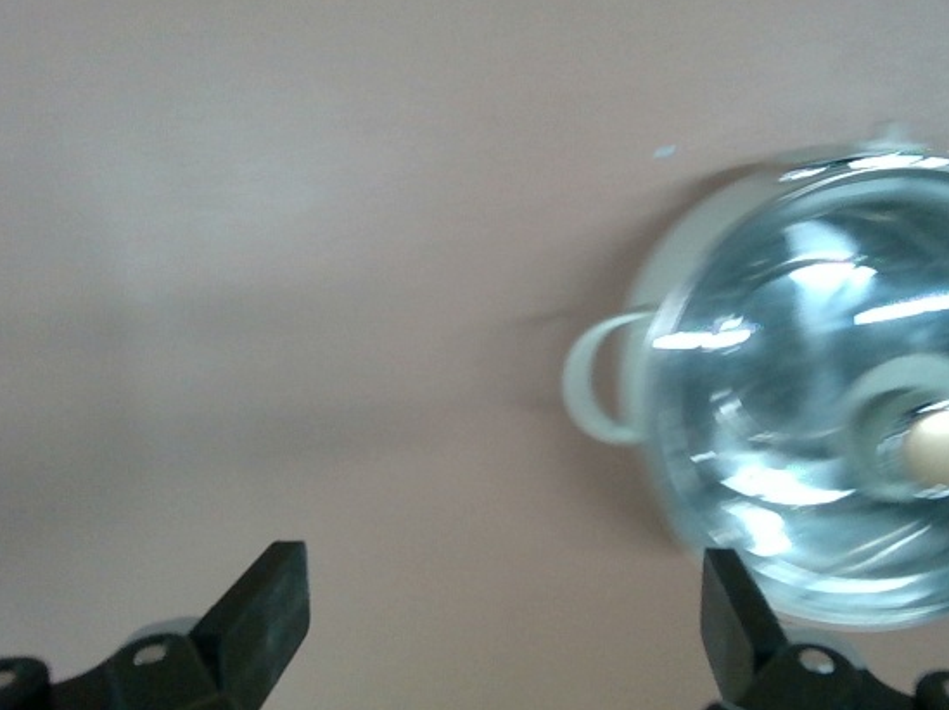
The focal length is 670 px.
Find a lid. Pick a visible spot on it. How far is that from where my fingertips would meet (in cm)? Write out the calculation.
Where the fingertips would meet: at (506, 583), depth ≈ 16.4 cm
Lid: at (875, 465), depth ≈ 32.1 cm
Forward = object depth − fingertip depth = 32.1 − 16.4 = 15.7 cm
Right of the fingertips ≈ 16.8 cm
Down from the fingertips ≈ 0.3 cm
Total distance = √(forward² + right² + down²) = √(15.7² + 16.8² + 0.3²) = 23.0 cm
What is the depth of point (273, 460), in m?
0.50
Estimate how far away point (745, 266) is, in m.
0.36
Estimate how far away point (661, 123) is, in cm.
44.1
